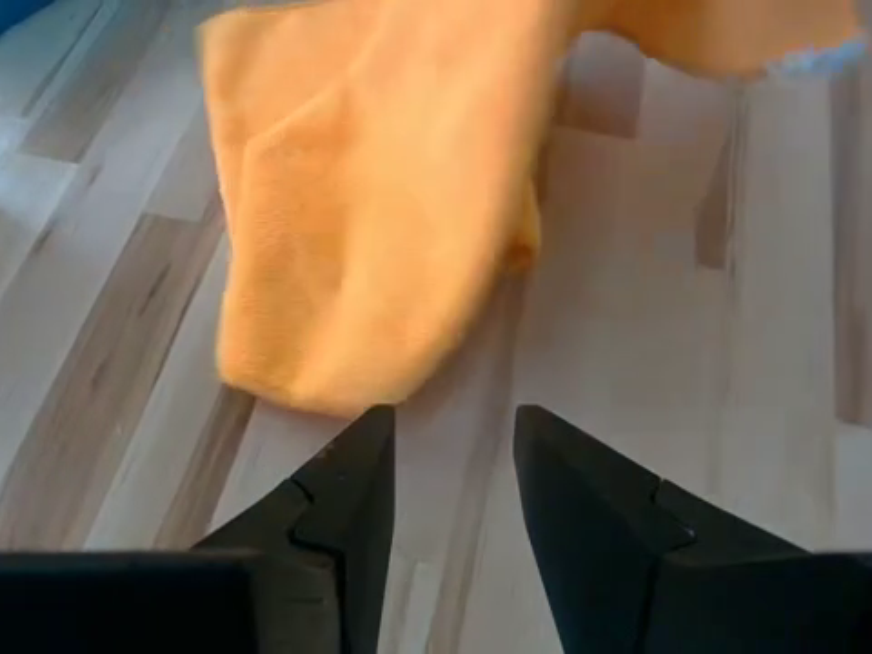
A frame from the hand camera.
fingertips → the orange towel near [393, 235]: 5.4 inches.
